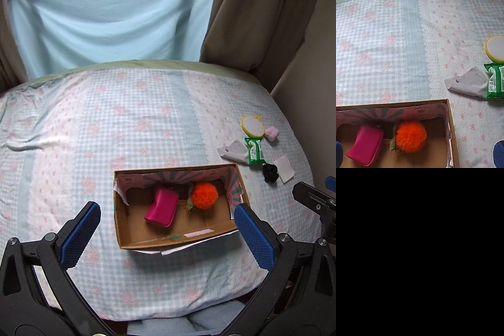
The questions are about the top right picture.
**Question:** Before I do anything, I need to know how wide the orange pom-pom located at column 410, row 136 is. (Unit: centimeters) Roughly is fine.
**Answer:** Around 7 centimetres.

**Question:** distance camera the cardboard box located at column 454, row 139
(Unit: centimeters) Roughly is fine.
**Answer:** Around 34 centimetres.

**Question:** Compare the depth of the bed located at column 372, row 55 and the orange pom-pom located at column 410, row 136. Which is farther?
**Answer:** The bed.

